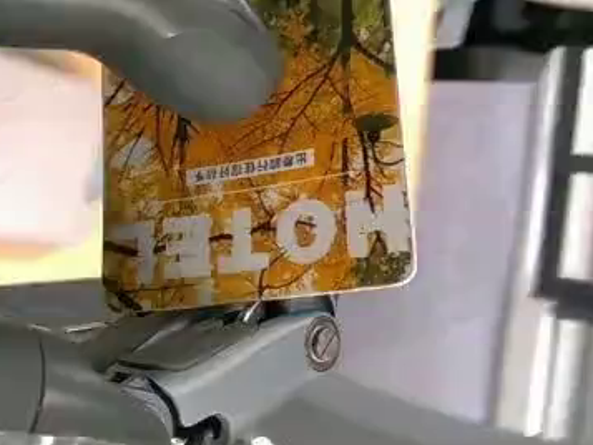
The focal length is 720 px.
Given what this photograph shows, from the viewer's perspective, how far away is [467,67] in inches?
39.65

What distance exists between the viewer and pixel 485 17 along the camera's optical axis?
52.22 inches

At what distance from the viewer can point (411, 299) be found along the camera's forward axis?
253.8 cm

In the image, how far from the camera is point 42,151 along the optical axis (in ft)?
1.094

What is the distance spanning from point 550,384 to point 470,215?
1.109 meters

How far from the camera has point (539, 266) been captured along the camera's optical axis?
3.364 meters

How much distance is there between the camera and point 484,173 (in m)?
2.931

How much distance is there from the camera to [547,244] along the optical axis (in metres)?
3.360

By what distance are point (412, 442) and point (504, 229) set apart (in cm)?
210.1

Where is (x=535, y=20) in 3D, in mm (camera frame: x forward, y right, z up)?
(1280, 429, 364)

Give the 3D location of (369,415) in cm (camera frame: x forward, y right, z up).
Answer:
(133.2, 13.0, -34.6)

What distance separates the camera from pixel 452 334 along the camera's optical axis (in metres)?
2.854

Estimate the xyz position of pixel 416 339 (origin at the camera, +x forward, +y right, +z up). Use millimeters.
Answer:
(2608, 420, -410)

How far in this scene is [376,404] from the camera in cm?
140.6
